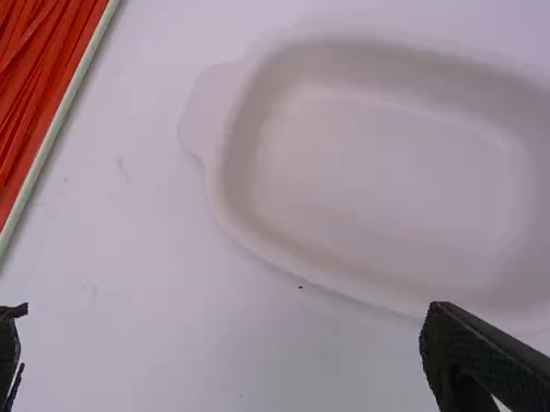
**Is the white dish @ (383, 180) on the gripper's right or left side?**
Right

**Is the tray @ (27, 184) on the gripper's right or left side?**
Left

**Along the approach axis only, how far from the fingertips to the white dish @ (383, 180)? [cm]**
Approx. 15.8 cm

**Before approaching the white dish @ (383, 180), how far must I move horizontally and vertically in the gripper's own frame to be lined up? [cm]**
Right by 9.7 cm / down by 4.3 cm

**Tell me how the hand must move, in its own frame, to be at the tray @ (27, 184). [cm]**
Left by 13.3 cm / down by 6.1 cm / forward by 18.6 cm

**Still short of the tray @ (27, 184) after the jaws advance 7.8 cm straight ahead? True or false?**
True

